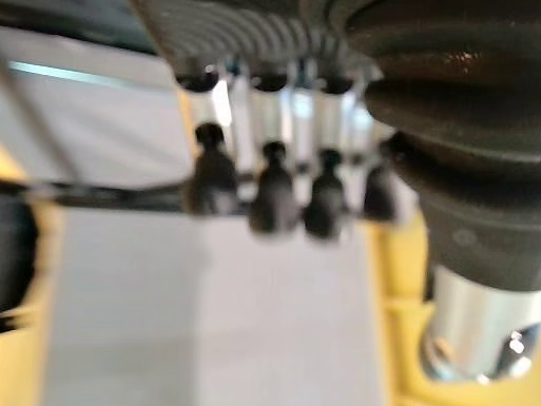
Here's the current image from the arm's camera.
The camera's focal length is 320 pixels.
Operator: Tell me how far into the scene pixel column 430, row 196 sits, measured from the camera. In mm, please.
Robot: It's 68 millimetres away.
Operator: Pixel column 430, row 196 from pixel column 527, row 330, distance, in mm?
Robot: Around 141 millimetres, point to point.
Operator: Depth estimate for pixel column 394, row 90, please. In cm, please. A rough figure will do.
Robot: About 6 centimetres.
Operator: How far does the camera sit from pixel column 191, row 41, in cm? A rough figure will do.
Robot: Roughly 9 centimetres from the viewpoint.
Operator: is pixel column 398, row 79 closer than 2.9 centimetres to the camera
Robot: No.
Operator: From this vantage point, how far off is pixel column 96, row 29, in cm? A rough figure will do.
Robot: It's 25 centimetres away.
